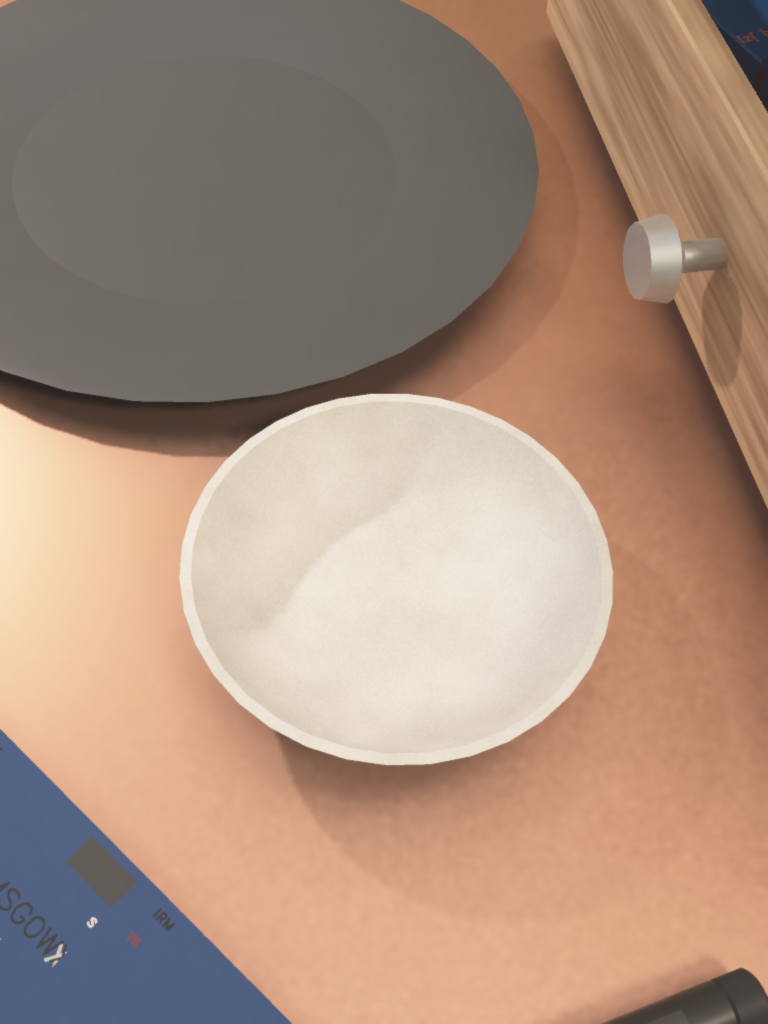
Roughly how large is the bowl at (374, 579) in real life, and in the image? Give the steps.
Physical span ≈ 11.7 cm
Edges: (180, 579), (612, 579)
Span in the image = 612 - 180 = 432 px
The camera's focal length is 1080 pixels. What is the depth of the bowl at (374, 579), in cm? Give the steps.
Depth = focal length * physical span / span in the image = 1080 * 11.7 / 432 = 29.2 cm
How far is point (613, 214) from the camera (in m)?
0.421
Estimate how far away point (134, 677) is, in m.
0.303
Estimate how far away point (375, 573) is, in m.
0.321
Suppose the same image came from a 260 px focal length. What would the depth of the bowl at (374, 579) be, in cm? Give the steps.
Depth = focal length * physical span / span in the image = 260 * 11.7 / 432 = 7.0 cm
